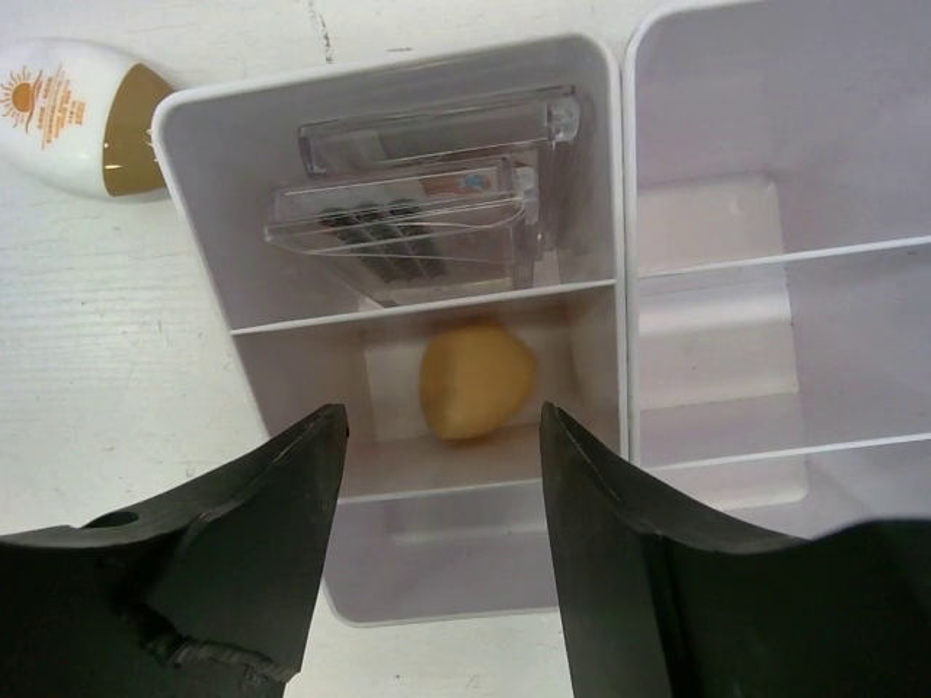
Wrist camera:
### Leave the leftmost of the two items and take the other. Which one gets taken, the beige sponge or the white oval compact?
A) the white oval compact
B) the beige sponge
B

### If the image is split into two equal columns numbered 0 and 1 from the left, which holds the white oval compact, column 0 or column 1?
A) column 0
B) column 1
A

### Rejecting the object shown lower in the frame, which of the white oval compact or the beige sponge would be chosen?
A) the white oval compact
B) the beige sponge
A

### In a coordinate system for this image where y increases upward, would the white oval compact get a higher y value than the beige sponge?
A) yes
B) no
A

